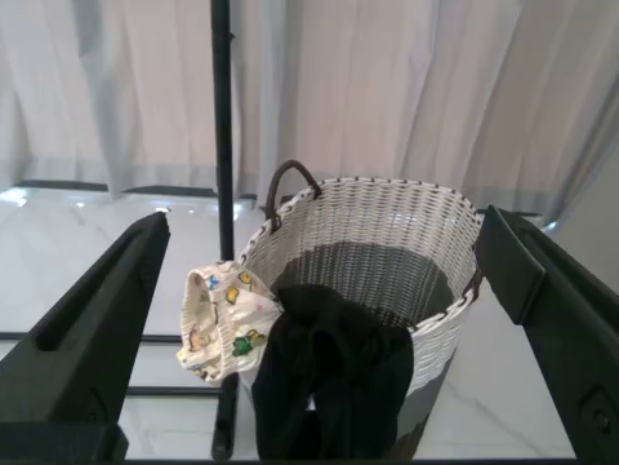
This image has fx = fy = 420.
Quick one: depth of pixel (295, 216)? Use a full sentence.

Pixel (295, 216) sits 71.3 cm from the camera.

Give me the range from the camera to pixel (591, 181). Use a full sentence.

The depth of pixel (591, 181) is 124.1 cm.

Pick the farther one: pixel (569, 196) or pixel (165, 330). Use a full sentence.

Of the two, pixel (569, 196) and pixel (165, 330), the farther is pixel (569, 196).

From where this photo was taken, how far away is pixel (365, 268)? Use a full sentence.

From where the picture was taken, pixel (365, 268) is about 88.9 cm away.

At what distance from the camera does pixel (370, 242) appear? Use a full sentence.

In this image, the depth of pixel (370, 242) is roughly 86.1 cm.

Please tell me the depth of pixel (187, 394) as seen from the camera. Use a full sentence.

The camera is separated from pixel (187, 394) by 86.9 cm.

